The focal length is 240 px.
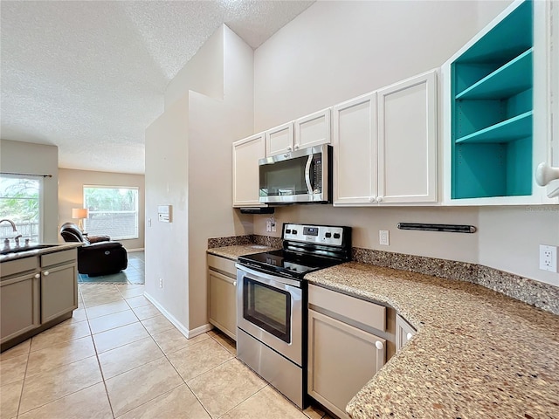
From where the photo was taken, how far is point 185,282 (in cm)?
254

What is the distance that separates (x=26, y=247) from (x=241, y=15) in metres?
3.44

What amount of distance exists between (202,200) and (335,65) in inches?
72.5

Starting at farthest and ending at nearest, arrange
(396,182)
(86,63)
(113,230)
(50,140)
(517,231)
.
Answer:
(113,230) > (50,140) > (86,63) > (396,182) > (517,231)

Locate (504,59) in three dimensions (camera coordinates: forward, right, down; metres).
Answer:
(1.22, 1.13, -0.75)

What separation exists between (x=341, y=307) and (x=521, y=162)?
1.16 m

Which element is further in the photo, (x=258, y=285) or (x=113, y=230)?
(x=113, y=230)

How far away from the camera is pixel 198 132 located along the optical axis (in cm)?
253

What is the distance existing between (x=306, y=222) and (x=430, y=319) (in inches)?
60.6

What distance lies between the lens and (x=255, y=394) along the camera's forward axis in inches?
68.7

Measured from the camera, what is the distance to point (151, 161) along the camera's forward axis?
11.0ft

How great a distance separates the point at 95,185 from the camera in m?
7.70

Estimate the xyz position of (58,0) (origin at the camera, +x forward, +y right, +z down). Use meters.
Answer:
(2.15, -1.95, -1.85)

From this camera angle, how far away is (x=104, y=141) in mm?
5348

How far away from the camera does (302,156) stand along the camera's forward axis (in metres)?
2.00

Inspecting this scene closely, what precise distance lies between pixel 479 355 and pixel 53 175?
7470mm

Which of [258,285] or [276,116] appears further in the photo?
[276,116]

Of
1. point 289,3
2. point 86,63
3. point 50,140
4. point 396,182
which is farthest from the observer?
point 50,140

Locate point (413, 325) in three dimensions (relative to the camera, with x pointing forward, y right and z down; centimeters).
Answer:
(100, 55, 48)

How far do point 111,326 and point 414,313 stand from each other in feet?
10.3

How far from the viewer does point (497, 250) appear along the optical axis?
133 centimetres

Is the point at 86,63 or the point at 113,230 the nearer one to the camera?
the point at 86,63

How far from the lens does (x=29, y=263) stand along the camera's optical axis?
7.96ft
